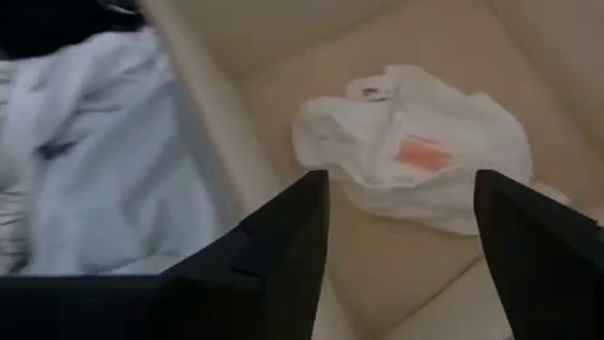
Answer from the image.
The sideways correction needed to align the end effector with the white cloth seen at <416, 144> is 35 mm right.
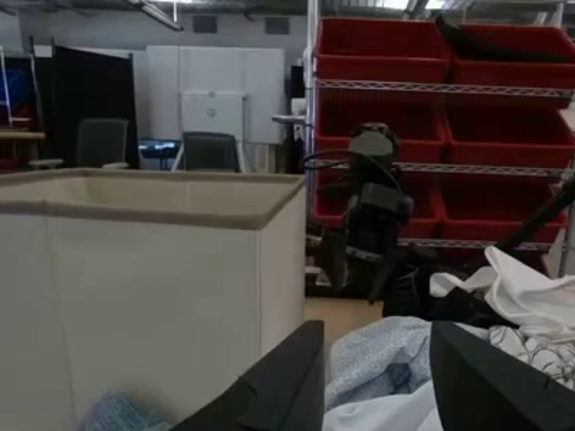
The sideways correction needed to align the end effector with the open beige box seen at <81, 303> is 181 mm left.
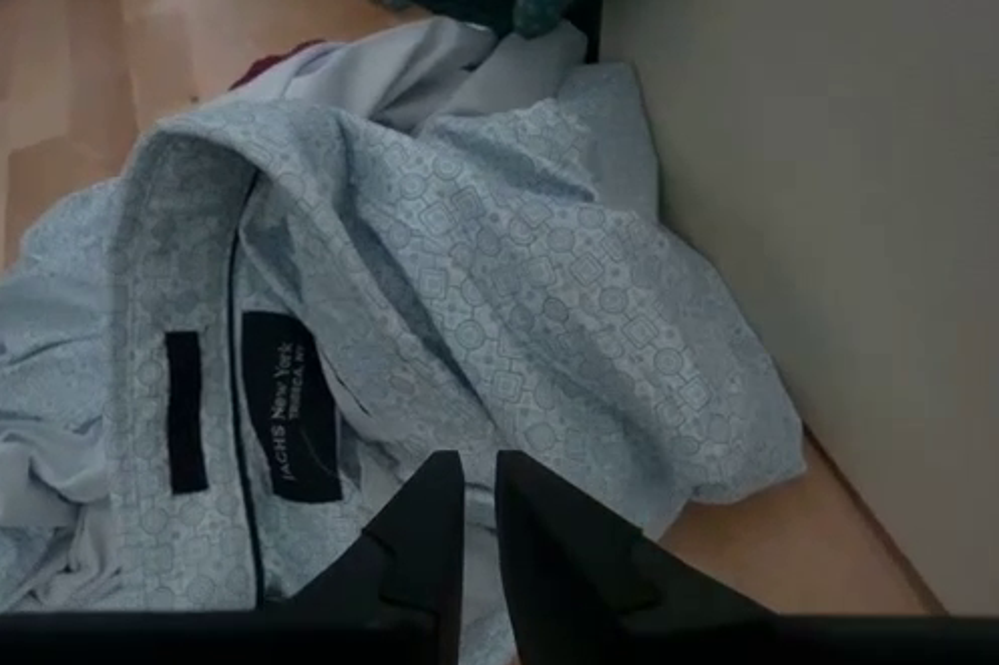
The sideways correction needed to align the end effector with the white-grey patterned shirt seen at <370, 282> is 22 mm left.
